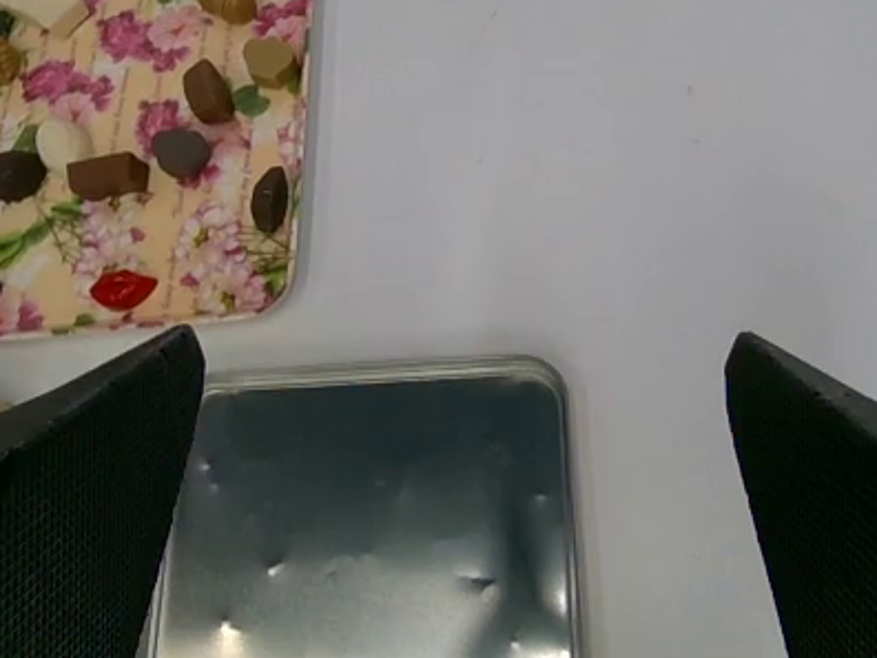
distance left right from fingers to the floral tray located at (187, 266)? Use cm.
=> 14.1 left
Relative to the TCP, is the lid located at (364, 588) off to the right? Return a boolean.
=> False
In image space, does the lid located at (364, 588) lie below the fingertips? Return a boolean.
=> True
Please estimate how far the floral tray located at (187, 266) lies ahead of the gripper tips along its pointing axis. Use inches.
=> 7.3
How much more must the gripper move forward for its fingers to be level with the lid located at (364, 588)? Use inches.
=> 1.6
